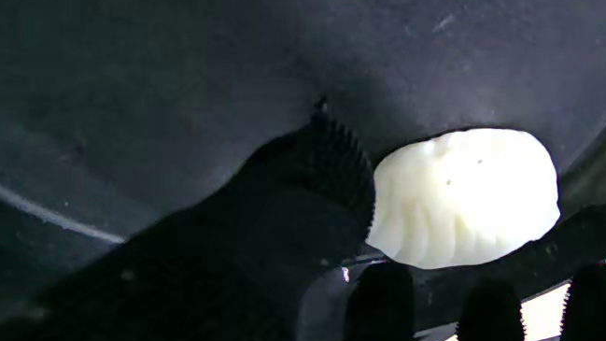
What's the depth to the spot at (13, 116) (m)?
0.140 meters
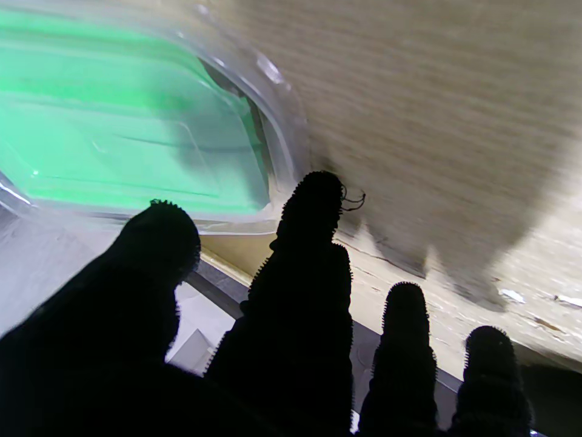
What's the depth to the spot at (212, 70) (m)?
0.092 meters
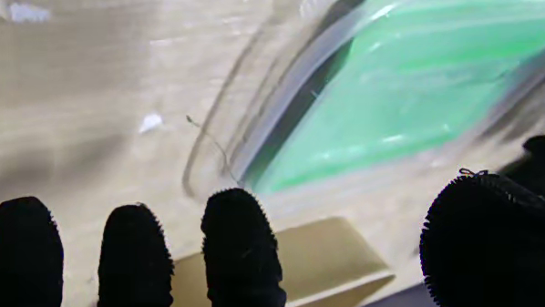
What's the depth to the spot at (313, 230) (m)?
0.315 meters
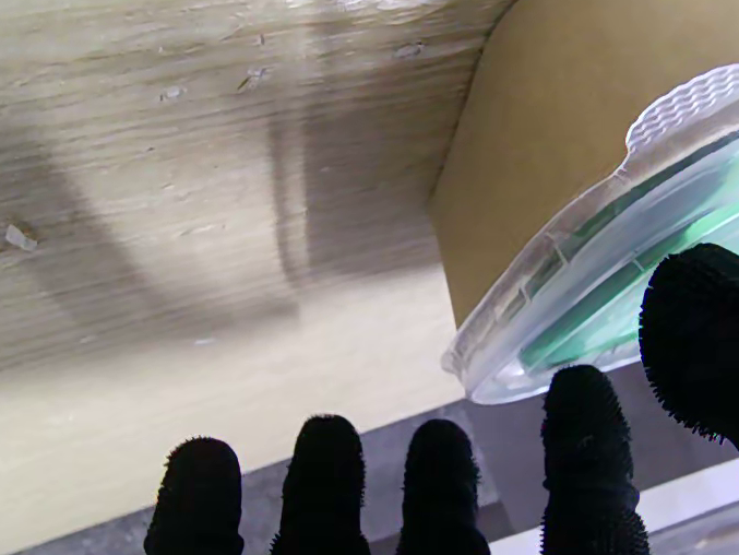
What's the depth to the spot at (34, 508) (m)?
0.316 meters
